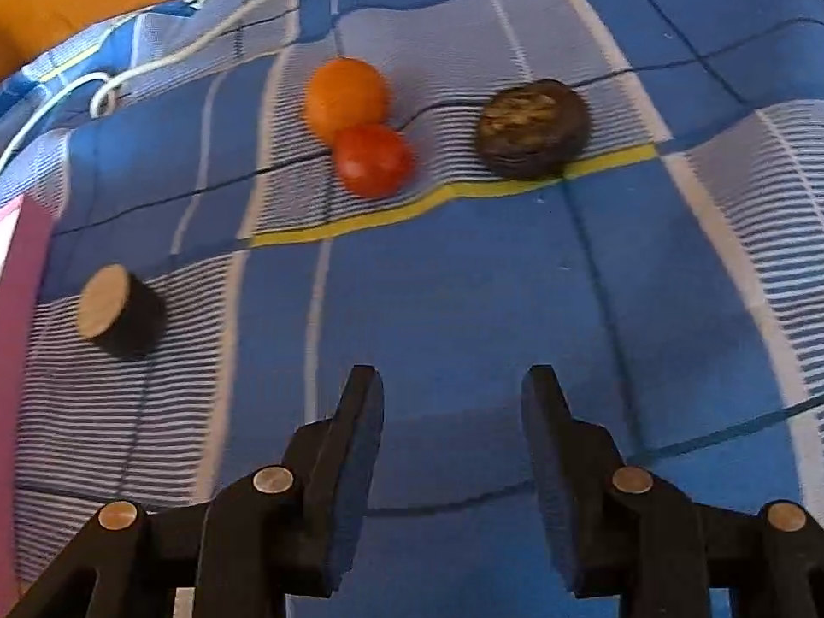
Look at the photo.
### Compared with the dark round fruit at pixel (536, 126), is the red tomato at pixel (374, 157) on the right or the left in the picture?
Left.

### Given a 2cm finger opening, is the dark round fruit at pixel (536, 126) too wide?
Yes.

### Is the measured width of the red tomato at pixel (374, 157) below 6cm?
Yes.

